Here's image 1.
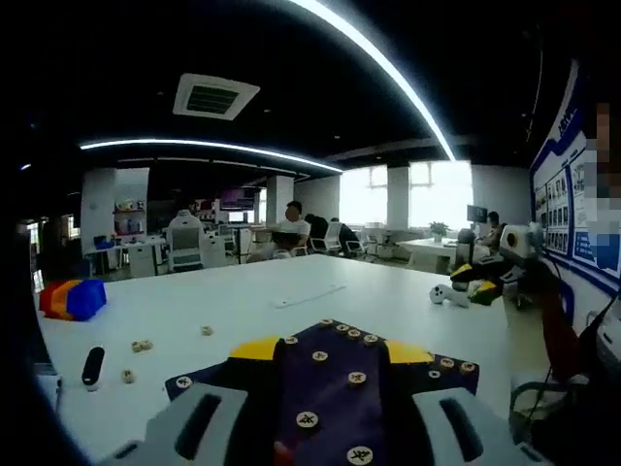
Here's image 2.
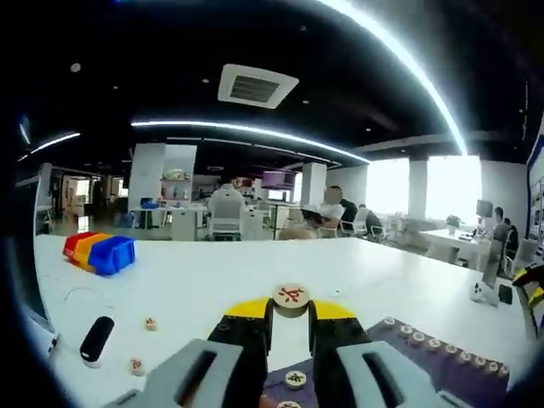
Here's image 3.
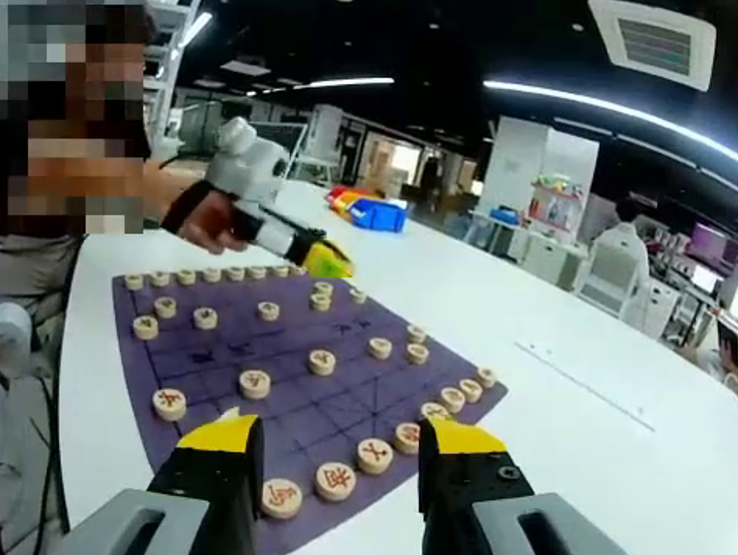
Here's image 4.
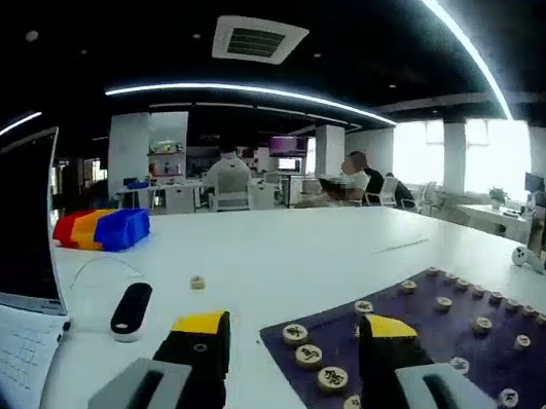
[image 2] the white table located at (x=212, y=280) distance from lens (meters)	0.444
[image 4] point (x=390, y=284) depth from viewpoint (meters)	0.326
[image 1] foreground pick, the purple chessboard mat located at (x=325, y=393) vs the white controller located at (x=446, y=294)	purple chessboard mat
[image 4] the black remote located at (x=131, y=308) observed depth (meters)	0.217
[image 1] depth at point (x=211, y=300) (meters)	0.550
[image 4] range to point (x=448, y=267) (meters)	0.362
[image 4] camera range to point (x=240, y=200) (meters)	2.715
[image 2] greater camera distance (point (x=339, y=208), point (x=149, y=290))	point (x=339, y=208)
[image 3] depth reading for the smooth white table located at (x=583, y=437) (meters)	0.292
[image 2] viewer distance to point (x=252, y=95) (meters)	2.061
